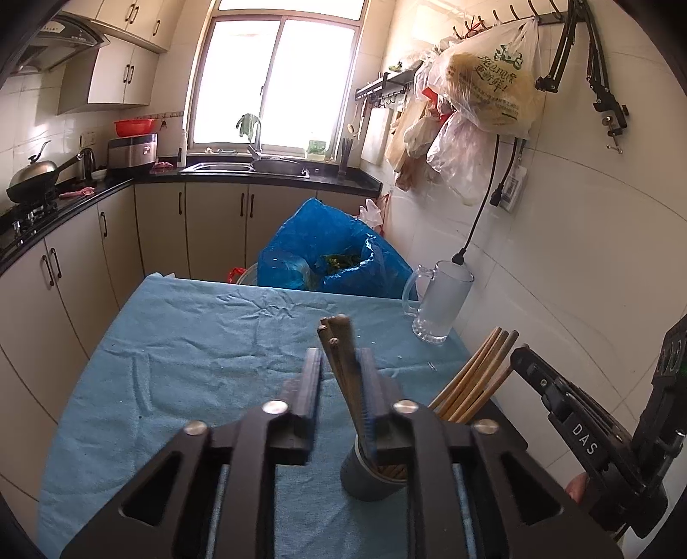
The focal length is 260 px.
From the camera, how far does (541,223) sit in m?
0.43

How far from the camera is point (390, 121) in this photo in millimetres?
1248

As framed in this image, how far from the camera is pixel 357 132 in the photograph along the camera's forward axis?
1558mm

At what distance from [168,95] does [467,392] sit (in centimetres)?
225.7

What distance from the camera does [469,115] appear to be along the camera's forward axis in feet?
1.50

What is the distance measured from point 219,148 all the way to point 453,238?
178.7 centimetres

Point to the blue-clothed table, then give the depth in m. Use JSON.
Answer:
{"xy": [180, 344], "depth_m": 0.366}

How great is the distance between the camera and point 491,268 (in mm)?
589

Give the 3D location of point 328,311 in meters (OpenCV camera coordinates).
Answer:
(-0.025, 0.048, 0.528)

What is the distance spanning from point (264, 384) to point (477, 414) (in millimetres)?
341

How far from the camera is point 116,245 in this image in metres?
1.02

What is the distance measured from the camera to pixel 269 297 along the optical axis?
1.721 feet

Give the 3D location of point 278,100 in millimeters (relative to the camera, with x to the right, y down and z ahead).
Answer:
(-454, -1361, 1528)

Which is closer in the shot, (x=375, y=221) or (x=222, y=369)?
(x=222, y=369)

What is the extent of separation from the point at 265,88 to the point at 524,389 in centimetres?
215.5

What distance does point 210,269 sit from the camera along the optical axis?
4.861ft

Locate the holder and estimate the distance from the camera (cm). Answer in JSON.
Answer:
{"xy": [369, 482], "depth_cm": 19.7}

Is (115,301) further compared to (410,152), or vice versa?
(115,301)

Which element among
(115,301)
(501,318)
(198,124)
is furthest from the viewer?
(198,124)
